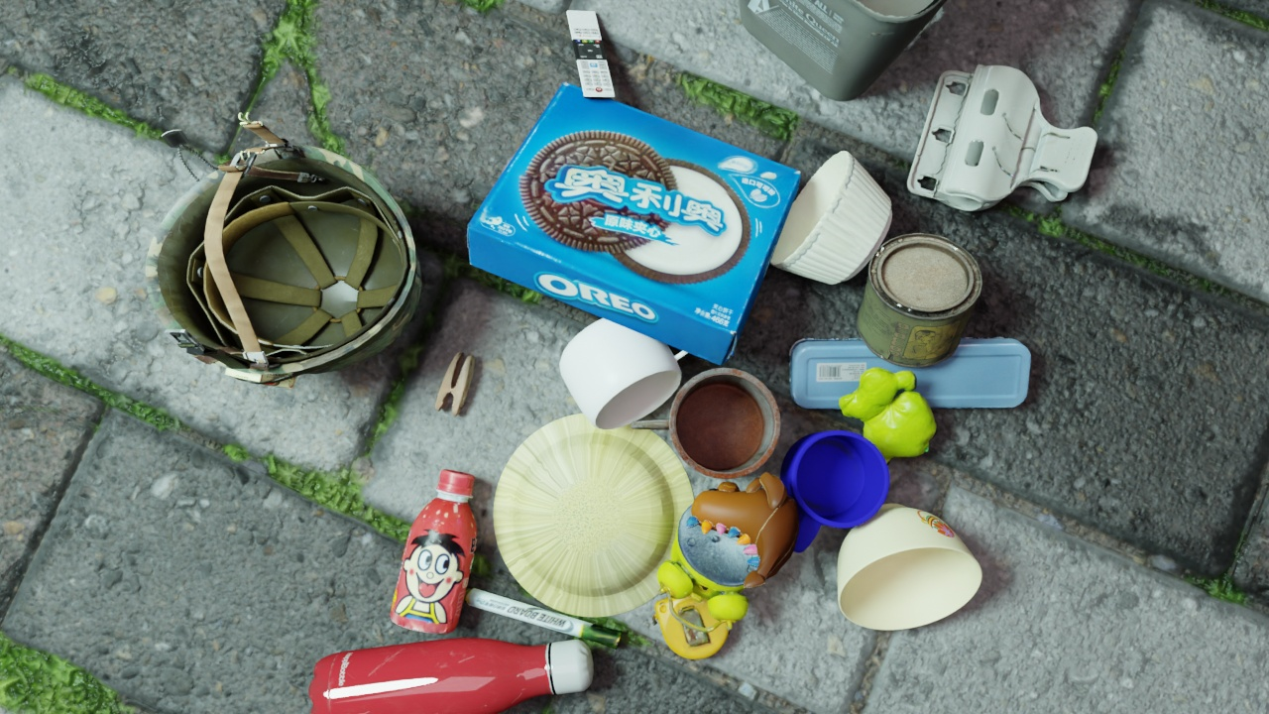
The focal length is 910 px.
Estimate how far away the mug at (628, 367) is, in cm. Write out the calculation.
Edges: (582, 412), (666, 345)
Actual size ≈ 9.4 cm
Size in the image = √((666 − 582)² + (412 − 345)²) = 107 px
Depth = focal length × actual size / size in the image = 910 × 9.4 / 107 = 79.9 cm
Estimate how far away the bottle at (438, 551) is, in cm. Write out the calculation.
Edges: (458, 471), (422, 632)
Actual size ≈ 14.6 cm
Size in the image = √((458 − 422)² + (632 − 471)²) = 165 px
Depth = focal length × actual size / size in the image = 910 × 14.6 / 165 = 80.5 cm
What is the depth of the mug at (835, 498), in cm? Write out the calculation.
Edges: (804, 436), (804, 550)
Actual size ≈ 9.8 cm
Size in the image = 550 − 436 = 114 px
Depth = focal length × actual size / size in the image = 910 × 9.8 / 114 = 78.2 cm
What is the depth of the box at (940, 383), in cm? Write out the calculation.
Edges: (790, 374), (1029, 372)
Actual size ≈ 21.7 cm
Size in the image = √((1029 − 790)² + (374 − 372)²) = 239 px
Depth = focal length × actual size / size in the image = 910 × 21.7 / 239 = 82.6 cm
